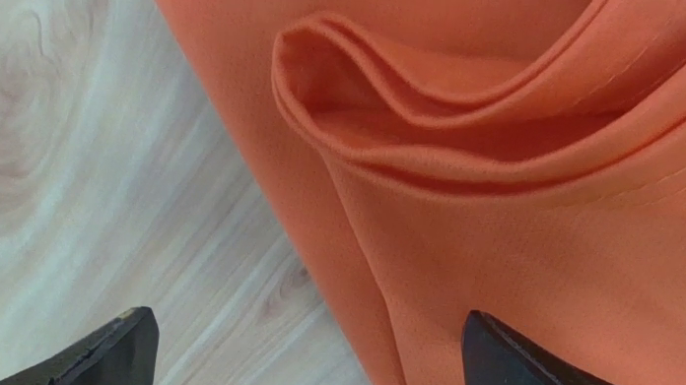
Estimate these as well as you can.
**Which is at a greater distance from the camera, the surface at column 456, row 22 or the surface at column 296, row 314?**
surface at column 296, row 314

**From this vantage point, how far off is the surface at column 177, row 32, in cm? Leave out the unit.**
16.1

**Quick one: the surface at column 211, row 132 or the surface at column 462, row 129, which is farther out from the camera?**
surface at column 211, row 132

**how far between the surface at column 211, row 132 and the surface at column 456, row 22
Give it in cm. Leave out the unit.**
7.2

